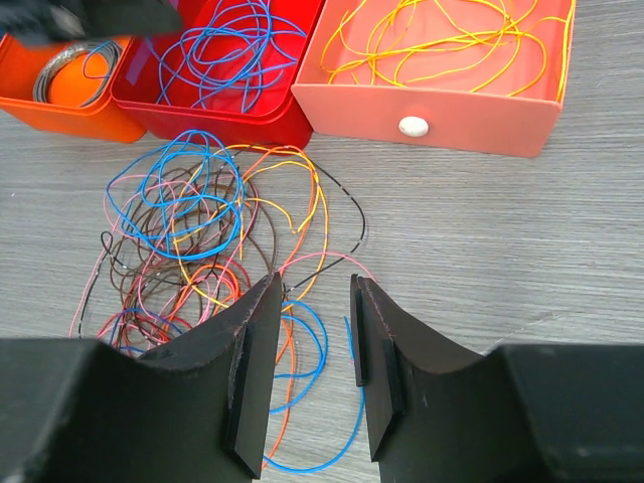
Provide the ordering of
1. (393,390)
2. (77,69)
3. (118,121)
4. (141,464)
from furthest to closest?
(77,69) > (118,121) > (393,390) > (141,464)

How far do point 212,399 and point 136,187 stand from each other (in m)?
0.380

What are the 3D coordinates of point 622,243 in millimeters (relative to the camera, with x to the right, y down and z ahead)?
(201, 1, 262)

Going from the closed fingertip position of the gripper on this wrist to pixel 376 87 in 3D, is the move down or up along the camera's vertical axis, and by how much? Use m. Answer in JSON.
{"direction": "up", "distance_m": 0.123}

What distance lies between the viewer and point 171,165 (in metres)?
0.389

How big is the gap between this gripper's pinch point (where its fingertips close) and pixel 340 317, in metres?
0.154

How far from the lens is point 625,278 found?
255 millimetres

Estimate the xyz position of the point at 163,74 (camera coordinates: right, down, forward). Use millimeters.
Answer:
(-168, -175, 411)

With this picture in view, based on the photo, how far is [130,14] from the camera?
242 millimetres

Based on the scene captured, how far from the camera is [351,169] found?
333 millimetres

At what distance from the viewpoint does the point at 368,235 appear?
1.022 ft

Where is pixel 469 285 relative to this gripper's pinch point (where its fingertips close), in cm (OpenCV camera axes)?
(10.7, 1.4, 13.0)

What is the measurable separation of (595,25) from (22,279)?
571mm

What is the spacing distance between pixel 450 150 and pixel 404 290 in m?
0.119

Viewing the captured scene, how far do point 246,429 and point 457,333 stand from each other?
0.217 m

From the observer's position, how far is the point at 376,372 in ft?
0.307

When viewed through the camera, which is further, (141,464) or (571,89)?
(571,89)

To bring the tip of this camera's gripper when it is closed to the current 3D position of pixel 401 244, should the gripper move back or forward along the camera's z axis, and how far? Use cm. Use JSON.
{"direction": "forward", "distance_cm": 15.3}

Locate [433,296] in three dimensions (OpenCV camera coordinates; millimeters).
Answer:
(79, 40, 284)

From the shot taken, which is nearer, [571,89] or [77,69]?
[571,89]

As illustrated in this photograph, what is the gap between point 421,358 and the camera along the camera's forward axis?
72 millimetres

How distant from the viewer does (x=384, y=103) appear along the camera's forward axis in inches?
11.07

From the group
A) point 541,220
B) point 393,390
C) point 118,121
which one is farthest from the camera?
point 118,121

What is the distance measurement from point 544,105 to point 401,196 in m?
0.116

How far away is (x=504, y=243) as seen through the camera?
28.2cm

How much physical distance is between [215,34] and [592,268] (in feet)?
1.346

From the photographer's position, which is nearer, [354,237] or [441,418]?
[441,418]
